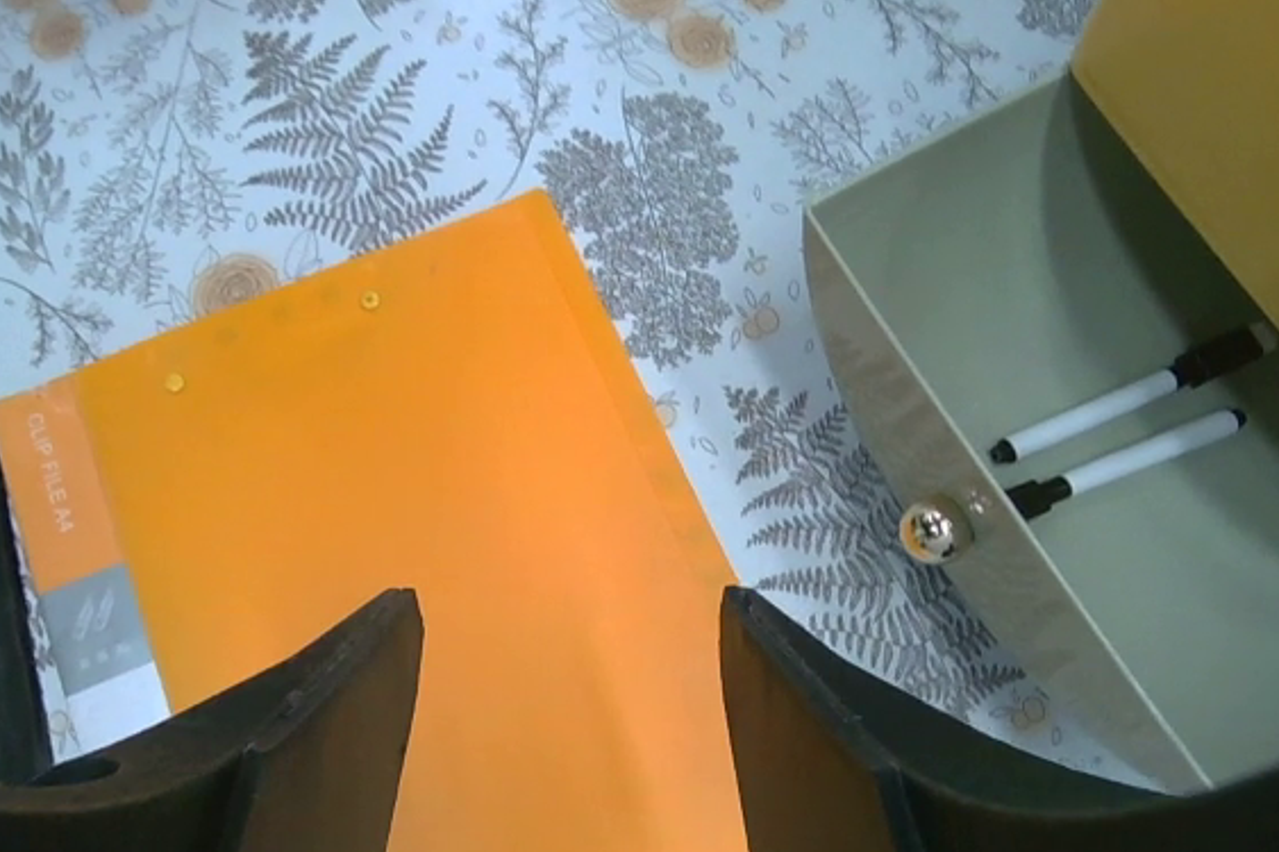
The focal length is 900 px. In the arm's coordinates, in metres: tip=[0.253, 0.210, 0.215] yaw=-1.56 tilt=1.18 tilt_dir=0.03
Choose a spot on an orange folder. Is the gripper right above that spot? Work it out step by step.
Orange folder: pixel (425, 416)
Going straight down, the gripper lands at: (594, 701)
Gap right in the picture: about -0.068 m
Gap up in the picture: about 0.112 m
Picture right, in the arm's axes = (cos(yaw), sin(yaw)) = (cos(-1.56), sin(-1.56)) = (0.011, -1.000)
Picture up, in the arm's axes = (-sin(yaw), cos(yaw)) = (1.000, 0.011)
Move = gap right * picture right + gap up * picture up = -0.068 * (0.011, -1.000) + 0.112 * (1.000, 0.011) = (0.111, 0.069) m
Target = tip + move = (0.253, 0.210) + (0.111, 0.069) = (0.364, 0.279) m
Distance to move = sqrt(0.111^2 + 0.069^2) = 0.131 m
Lined up (within 0.02 m)? 0.131 >= 0.02, so no
